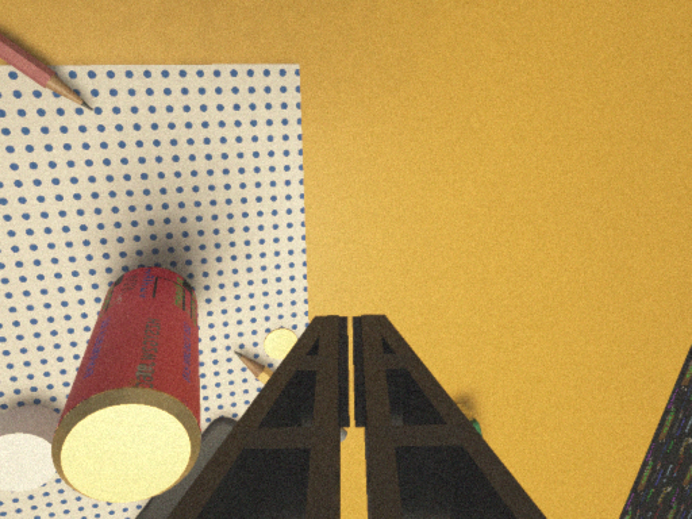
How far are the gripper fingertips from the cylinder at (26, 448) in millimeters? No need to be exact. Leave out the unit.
281

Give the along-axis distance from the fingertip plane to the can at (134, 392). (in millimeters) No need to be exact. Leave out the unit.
52

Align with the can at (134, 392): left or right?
left

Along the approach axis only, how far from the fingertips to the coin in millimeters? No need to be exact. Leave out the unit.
179

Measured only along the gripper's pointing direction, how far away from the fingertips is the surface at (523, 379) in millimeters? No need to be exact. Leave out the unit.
220

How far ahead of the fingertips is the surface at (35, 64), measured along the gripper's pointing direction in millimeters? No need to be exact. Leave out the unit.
181

